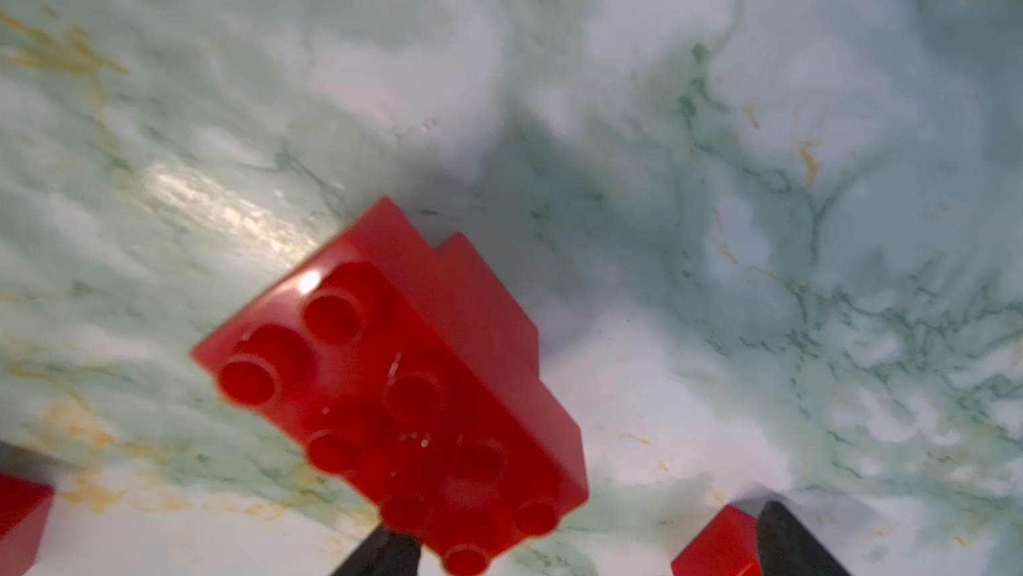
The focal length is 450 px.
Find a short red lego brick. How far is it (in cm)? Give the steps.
Pixel: (380, 355)
Edge pixels: (303, 263), (521, 540)
Apparent size = sqrt((521 - 303)**2 + (540 - 263)**2) = 352 px
Real size ~ 5.7 cm
Distance = focal length * real size / apparent size = 450 * 5.7 / 352 = 7.3 cm
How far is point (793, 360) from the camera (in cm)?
13.0
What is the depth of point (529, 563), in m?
0.15
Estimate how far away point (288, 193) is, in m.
0.10
